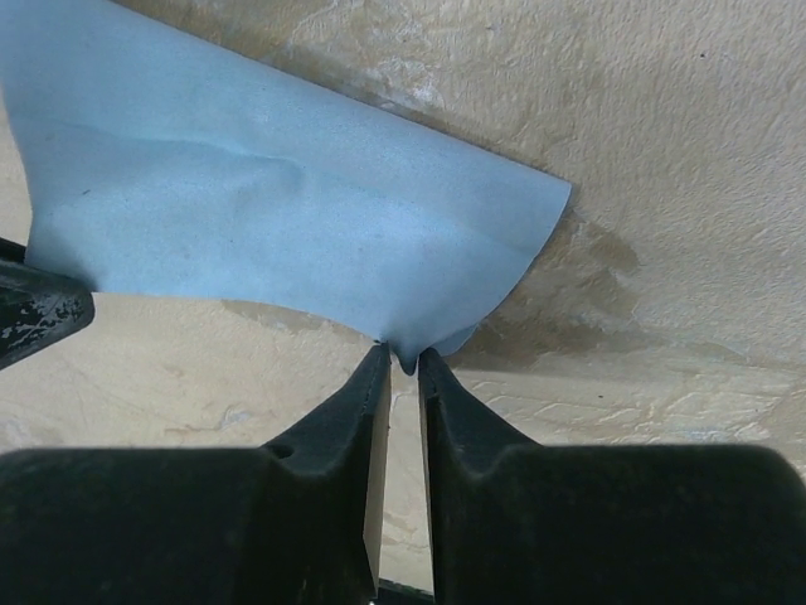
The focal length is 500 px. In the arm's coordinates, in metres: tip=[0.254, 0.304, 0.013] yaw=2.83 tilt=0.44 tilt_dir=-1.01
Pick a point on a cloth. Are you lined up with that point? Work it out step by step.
Cloth: at (253, 213)
Going straight down, the gripper lands at: (407, 361)
Offset right in the picture ≈ -0.041 m
Offset up in the picture ≈ 0.046 m
Picture right, in the arm's axes = (cos(yaw), sin(yaw)) = (cos(2.83), sin(2.83)) = (-0.952, 0.307)
Picture up, in the arm's axes = (-sin(yaw), cos(yaw)) = (-0.307, -0.952)
Move = offset right · picture right + offset up · picture up = -0.041 · (-0.952, 0.307) + 0.046 · (-0.307, -0.952) = (0.025, -0.056) m
Goal = tip + move = (0.254, 0.304) + (0.025, -0.056) = (0.279, 0.248) m
Distance to move = √(0.025² + (-0.056)²) = 0.061 m
Lined up (within 0.02 m)? 0.061 ≥ 0.02, so no
